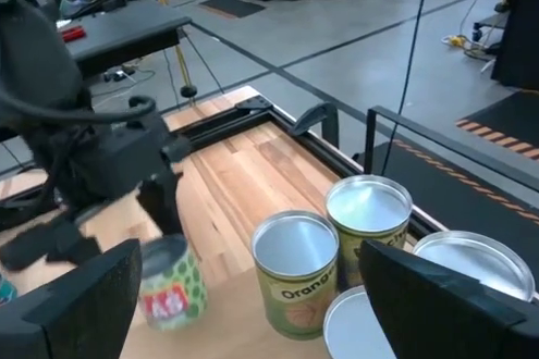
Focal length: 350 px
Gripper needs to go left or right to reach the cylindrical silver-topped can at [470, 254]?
right

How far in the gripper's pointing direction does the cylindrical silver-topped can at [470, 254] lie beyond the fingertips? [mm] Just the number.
115

